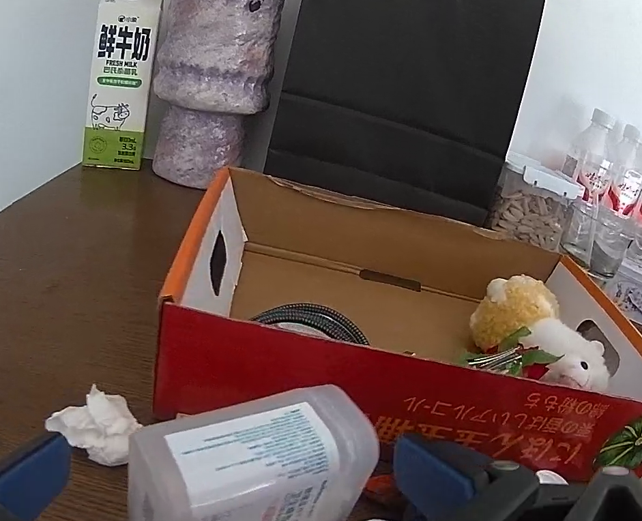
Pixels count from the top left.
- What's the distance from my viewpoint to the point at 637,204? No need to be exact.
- around 24 inches
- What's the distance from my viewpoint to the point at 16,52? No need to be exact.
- around 23 inches
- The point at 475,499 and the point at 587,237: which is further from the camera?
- the point at 587,237
